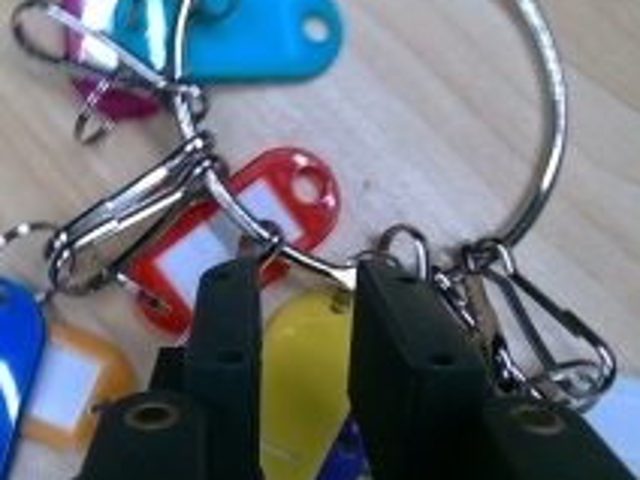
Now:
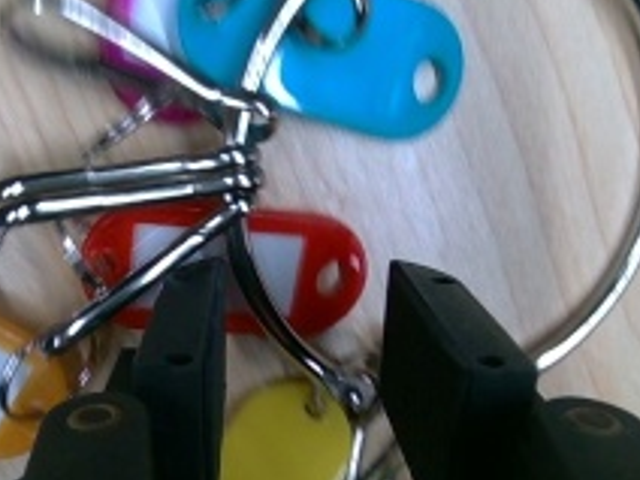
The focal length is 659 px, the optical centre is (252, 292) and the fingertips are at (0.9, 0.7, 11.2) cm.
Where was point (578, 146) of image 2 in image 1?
[463, 37]
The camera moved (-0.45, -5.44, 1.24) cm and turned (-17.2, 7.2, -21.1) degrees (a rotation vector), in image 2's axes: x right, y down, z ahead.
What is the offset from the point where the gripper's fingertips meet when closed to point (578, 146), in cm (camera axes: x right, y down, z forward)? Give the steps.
Same point in image 1: (463, 37)
Lens distortion: small
Corrected for the turn = (463, 37) rotated by (17.2, -7.2, 21.1) degrees = (525, -109)
Parallax in y = -109 − 146 = -255 px
Pixels from centre = -109 − 292 = -401 px
Depth = (focal length × move down − pixels from centre × move ahead) / parallax = (659 × (-5.44) − (-401) × 1.24) / (-255) = (-3584.96 − (-497.24)) / (-255) = -3087.72 / (-255) = 12.1 cm
Right of the camera = (x − centre x) × depth / focal length = (578 − 252) × 12.1 / 659 = 6.0 cm
Down from the camera = (y − centre y) × depth / focal length = (146 − 292) × 12.1 / 659 = -2.7 cm
From the fingertips = (right, down, depth) − fingertips = (6.0, -2.7, 12.1) − (0.9, 0.7, 11.2) = (5.1, -3.4, 0.9) cm
Would the fingertips close on that exact spot? no
